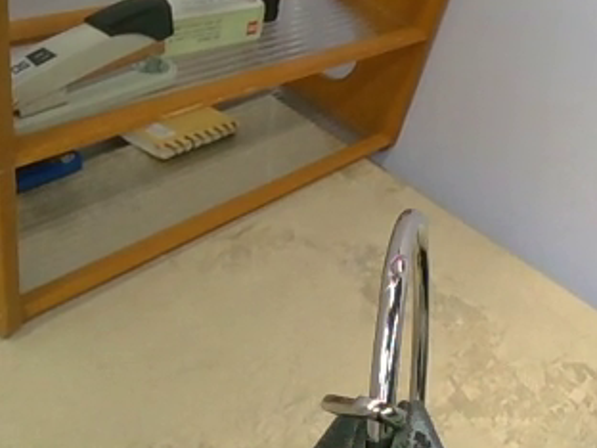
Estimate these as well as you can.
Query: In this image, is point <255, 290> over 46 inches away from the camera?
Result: no
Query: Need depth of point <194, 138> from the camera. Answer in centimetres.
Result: 79.9 centimetres
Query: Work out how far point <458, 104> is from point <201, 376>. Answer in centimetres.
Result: 41.7 centimetres
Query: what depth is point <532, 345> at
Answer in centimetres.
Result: 66.4 centimetres
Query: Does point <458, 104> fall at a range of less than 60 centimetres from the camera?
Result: no
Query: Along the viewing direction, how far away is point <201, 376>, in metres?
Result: 0.575 metres
